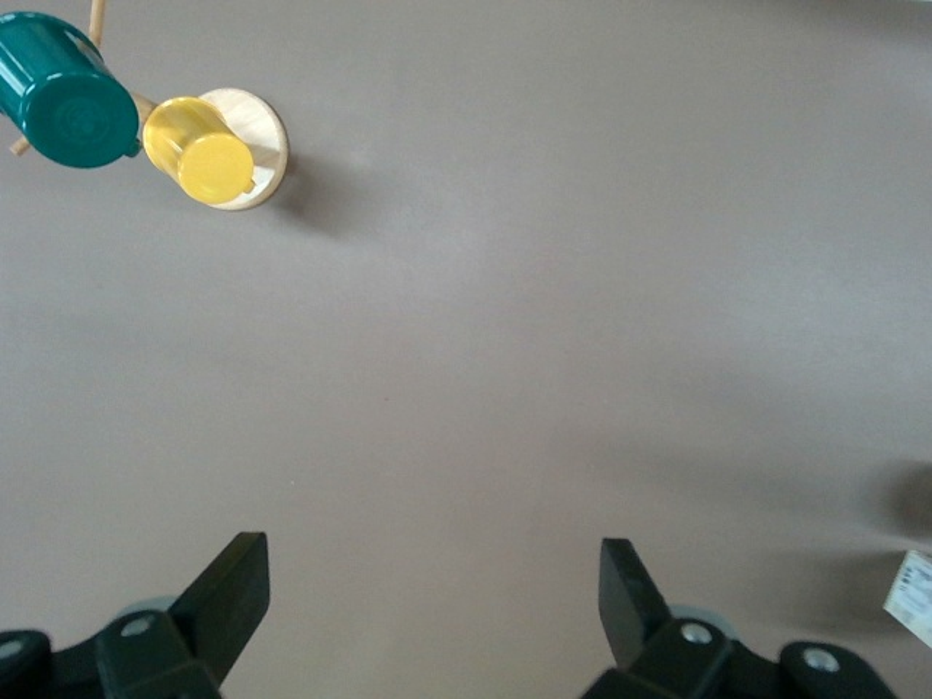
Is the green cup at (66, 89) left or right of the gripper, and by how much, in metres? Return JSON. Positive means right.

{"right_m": -0.235}

